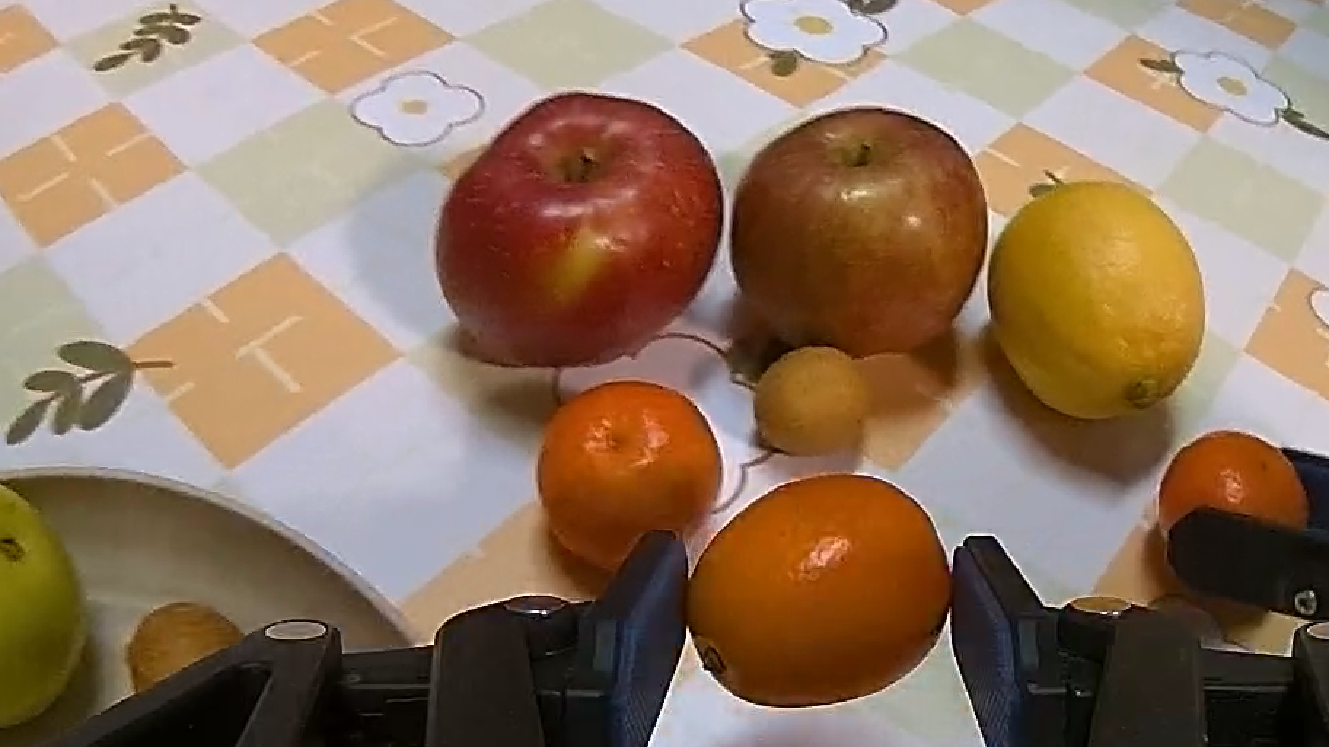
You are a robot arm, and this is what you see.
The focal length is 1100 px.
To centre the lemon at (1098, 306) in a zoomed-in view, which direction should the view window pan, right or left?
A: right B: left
A

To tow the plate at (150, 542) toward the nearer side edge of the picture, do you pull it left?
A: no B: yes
B

